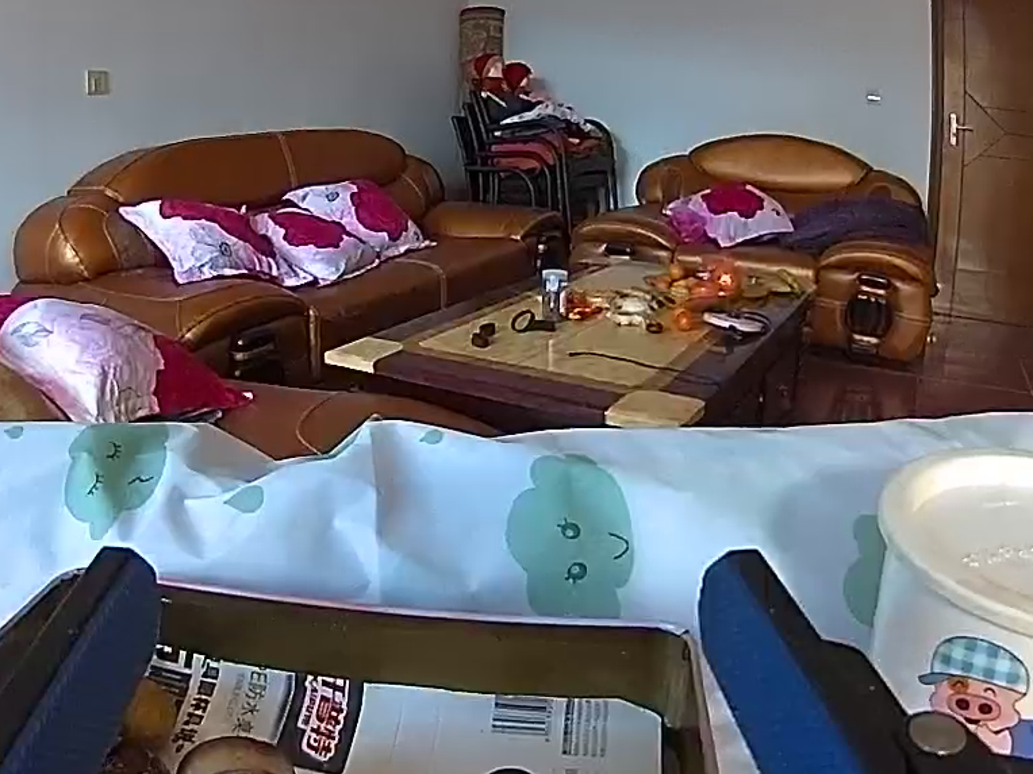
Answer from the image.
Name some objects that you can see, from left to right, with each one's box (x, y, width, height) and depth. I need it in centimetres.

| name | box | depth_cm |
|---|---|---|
| brown leather sofa | [14, 130, 548, 252] | 238.3 |
| pink floral pillow | [119, 199, 183, 85] | 238.8 |
| pink floral pillow | [250, 205, 131, 79] | 272.1 |
| pink floral pillow | [287, 180, 146, 78] | 310.8 |
| wooden coffee table | [325, 261, 482, 171] | 168.3 |
| brown leather sofa | [575, 134, 361, 228] | 284.9 |
| pink floral pillow | [663, 182, 131, 67] | 329.0 |

